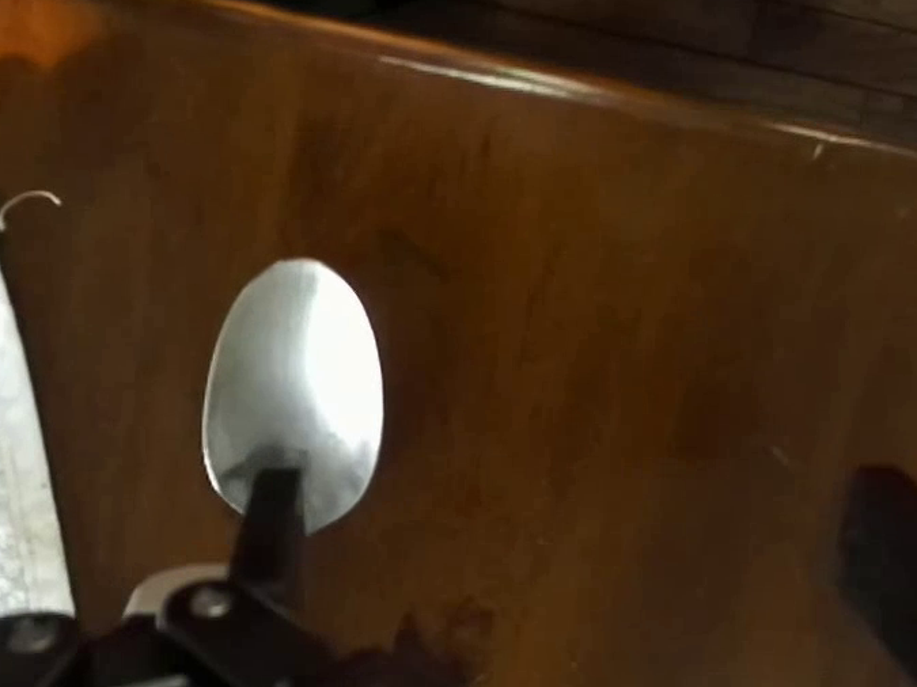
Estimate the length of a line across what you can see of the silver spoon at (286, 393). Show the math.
Real span ≈ 3.4 cm
Opposite edges: (207, 383), (384, 406)
Span in pixels = sqrt((384 - 207)^2 + (406 - 383)^2) = 178 px
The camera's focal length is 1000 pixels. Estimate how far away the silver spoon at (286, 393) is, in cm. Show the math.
Depth = focal length * real span / span in pixels = 1000 * 3.4 / 178 = 19.1 cm
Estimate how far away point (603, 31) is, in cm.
94.7
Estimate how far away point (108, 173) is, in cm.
18.8
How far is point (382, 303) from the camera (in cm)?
19.4
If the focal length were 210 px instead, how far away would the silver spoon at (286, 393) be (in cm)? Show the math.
Depth = focal length * real span / span in pixels = 210 * 3.4 / 178 = 4.0 cm
